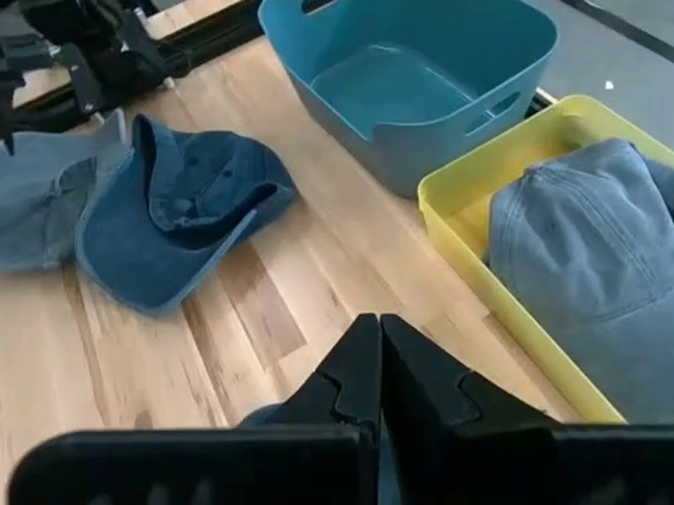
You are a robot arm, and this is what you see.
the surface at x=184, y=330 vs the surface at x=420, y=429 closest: The surface at x=420, y=429.
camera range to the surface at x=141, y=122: 0.455 meters.
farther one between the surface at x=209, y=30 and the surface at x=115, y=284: The surface at x=209, y=30.
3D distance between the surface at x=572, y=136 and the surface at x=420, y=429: 0.439 meters.
